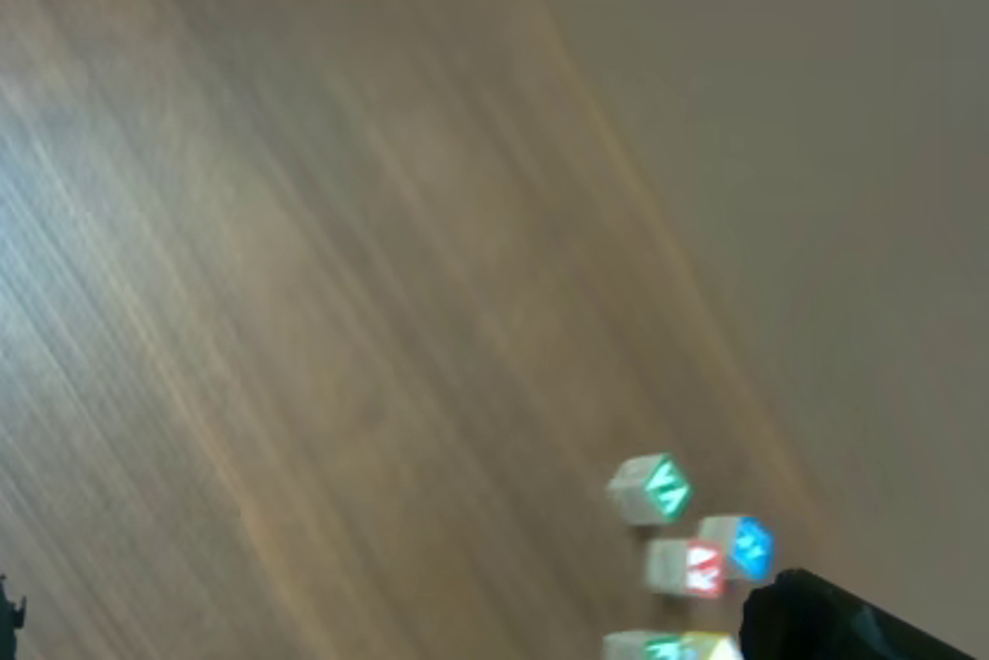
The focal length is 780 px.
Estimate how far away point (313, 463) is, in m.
0.38
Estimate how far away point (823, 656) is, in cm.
8.3
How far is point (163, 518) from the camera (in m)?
0.34
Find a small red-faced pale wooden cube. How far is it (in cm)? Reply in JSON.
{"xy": [687, 563], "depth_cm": 45.0}
